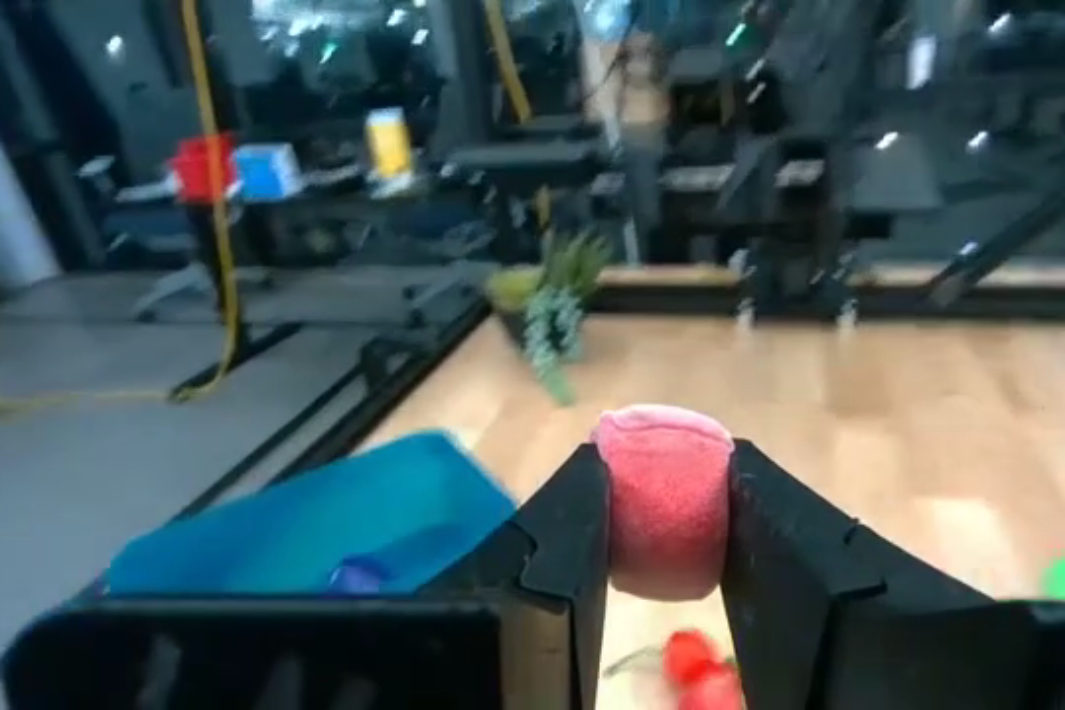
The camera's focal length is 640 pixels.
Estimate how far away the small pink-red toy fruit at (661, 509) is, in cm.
9.5
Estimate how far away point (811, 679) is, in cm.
6.6
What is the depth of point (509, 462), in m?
0.494
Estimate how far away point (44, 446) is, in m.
2.267
